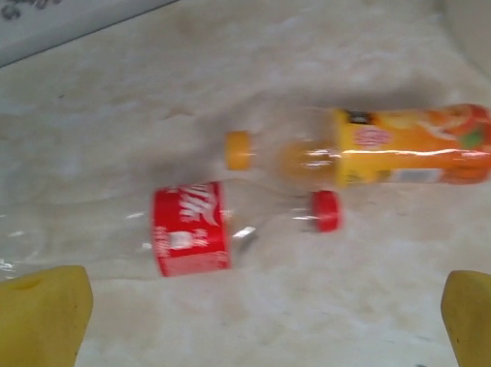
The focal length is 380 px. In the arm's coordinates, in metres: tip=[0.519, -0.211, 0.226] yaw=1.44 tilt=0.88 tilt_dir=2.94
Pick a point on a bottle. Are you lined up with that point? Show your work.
Bottle: pixel (198, 228)
Where the gripper would land if it went straight down: (243, 308)
Error right in the image ≈ -0.031 m
Error up in the image ≈ 0.045 m
Image right, in the arm's axes = (cos(yaw), sin(yaw)) = (cos(1.44), sin(1.44)) = (0.130, 0.991)
Image up, in the arm's axes = (-sin(yaw), cos(yaw)) = (-0.991, 0.130)
Move = error right × image right + error up × image up = -0.031 × (0.130, 0.991) + 0.045 × (-0.991, 0.130) = (-0.049, -0.025) m
Target = tip + move = (0.519, -0.211) + (-0.049, -0.025) = (0.470, -0.236) m
Distance to move = √((-0.049)² + (-0.025)²) = 0.055 m
Lined up (within 0.02 m)? 0.055 ≥ 0.02, so no
